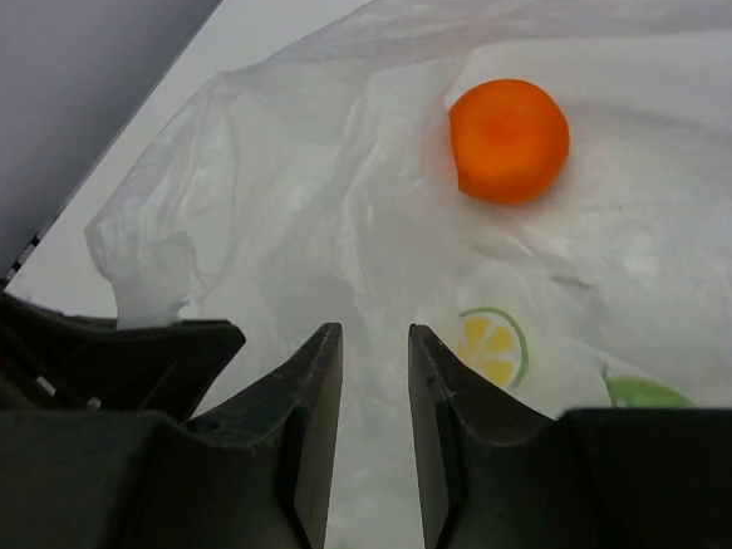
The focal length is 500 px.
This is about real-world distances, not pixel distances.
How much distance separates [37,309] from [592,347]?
0.272 metres

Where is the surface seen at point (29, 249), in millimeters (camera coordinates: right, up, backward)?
(-327, 24, -480)

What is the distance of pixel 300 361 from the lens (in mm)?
111

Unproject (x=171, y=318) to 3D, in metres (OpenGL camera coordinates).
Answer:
(-0.091, -0.020, -0.231)

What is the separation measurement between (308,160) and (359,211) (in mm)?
63

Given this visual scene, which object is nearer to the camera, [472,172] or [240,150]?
[472,172]

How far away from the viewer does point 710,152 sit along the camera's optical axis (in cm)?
28.8

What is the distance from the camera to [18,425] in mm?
34

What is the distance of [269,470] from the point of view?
58 mm

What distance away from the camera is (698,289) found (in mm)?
272

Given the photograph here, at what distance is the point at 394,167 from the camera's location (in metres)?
0.353

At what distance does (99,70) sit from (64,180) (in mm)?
115

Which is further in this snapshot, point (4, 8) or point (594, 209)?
point (4, 8)

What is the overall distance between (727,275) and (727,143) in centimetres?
8.1

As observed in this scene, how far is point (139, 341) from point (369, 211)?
18.5 cm

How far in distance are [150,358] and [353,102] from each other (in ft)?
0.814

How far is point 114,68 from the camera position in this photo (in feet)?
1.554

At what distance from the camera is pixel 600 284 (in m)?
0.290

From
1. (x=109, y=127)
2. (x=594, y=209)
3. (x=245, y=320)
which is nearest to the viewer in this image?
(x=594, y=209)

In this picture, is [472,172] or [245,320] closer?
[472,172]

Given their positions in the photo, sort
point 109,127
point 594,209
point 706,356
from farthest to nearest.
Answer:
point 109,127, point 594,209, point 706,356

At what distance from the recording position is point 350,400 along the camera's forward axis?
0.320 m

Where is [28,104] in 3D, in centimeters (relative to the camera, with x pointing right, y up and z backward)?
(-29.9, 15.0, -43.5)
